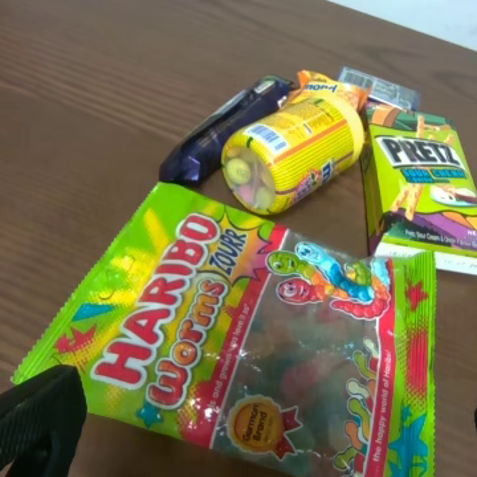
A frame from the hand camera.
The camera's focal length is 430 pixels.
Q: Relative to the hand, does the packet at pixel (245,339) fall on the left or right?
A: Left
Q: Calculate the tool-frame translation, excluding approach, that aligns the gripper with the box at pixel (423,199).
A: 0.096 metres right; 0.029 metres down
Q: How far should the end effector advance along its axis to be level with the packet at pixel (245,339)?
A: 0.094 metres
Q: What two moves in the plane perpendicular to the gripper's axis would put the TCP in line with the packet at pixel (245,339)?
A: 0.015 metres left; 0.062 metres down
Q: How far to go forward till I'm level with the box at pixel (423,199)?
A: 0.196 metres
